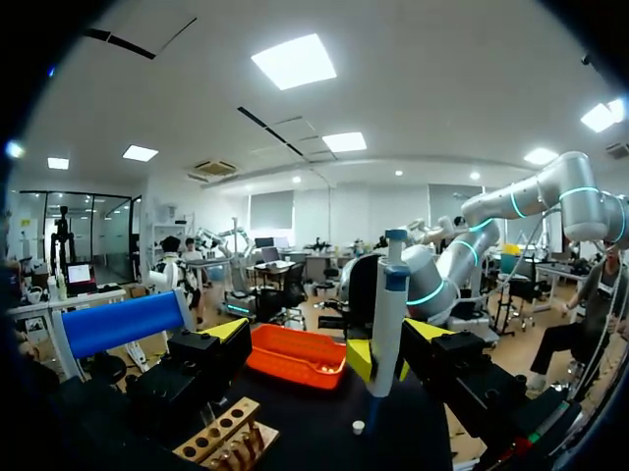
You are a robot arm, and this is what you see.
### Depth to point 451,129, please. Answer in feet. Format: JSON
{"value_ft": 7.1}

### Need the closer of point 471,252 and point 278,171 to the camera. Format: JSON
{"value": "point 471,252"}

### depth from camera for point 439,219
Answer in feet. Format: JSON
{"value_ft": 4.9}

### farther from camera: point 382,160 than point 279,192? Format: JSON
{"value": false}

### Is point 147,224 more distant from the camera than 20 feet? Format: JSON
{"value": false}

